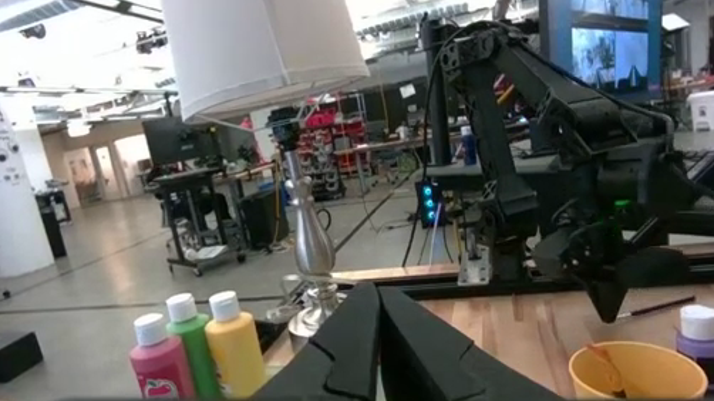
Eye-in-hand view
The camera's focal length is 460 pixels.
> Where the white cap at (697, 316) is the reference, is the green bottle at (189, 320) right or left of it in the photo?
Left
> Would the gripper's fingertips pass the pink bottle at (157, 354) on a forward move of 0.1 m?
No
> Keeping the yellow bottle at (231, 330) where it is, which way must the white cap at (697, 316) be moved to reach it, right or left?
Left
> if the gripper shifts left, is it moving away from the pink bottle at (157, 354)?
No
